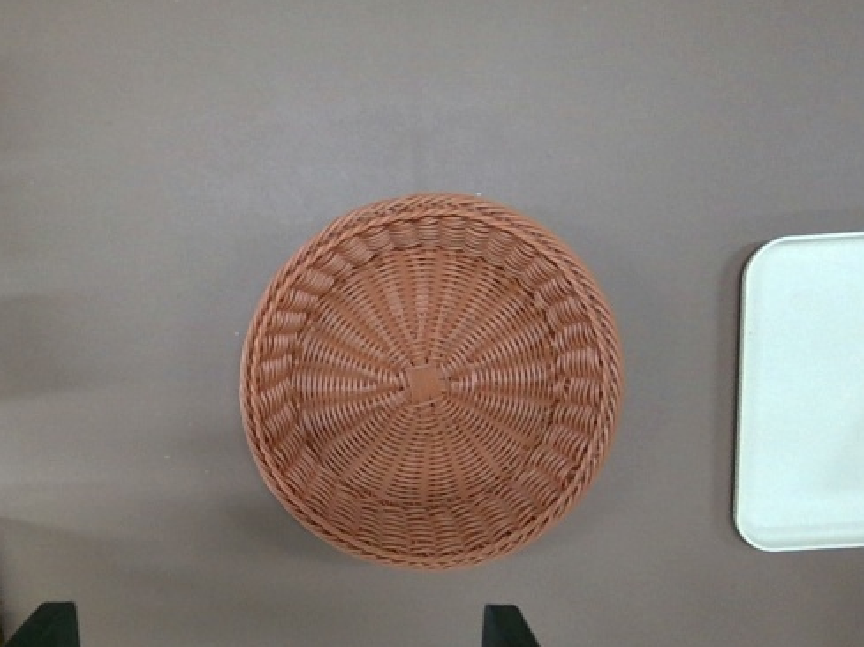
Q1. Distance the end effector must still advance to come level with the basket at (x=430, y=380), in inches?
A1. 16 inches

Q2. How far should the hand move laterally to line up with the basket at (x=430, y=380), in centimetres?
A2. right 9 centimetres

